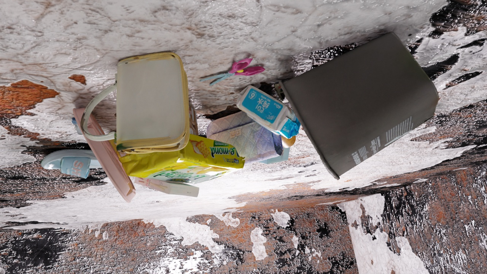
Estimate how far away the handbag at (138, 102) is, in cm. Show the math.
Opposite edges: (81, 118), (190, 118)
Real size across the view ≈ 18.5 cm
Size in pixels = 190 - 81 = 109 px
Focal length ≈ 350 px
Depth = focal length × real size / size in pixels = 350 × 18.5 / 109 = 59.4 cm
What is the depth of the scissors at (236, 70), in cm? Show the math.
Opposite edges: (200, 81), (260, 66)
Real size across the view ≈ 12.2 cm
Size in pixels = √((260 - 200)² + (81 - 66)²) = 62 px
Depth = focal length × real size / size in pixels = 350 × 12.2 / 62 = 68.9 cm
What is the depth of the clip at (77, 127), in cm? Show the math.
Opposite edges: (72, 117), (80, 134)
Real size across the view ≈ 4.4 cm
Size in pixels = √((80 - 72)² + (134 - 117)²) = 19 px
Depth = focal length × real size / size in pixels = 350 × 4.4 / 19 = 81.1 cm
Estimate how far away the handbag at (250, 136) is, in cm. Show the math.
Opposite edges: (215, 119), (276, 158)
Real size across the view ≈ 18.1 cm
Size in pixels = √((276 - 215)² + (158 - 119)²) = 72 px
Depth = focal length × real size / size in pixels = 350 × 18.1 / 72 = 88.0 cm
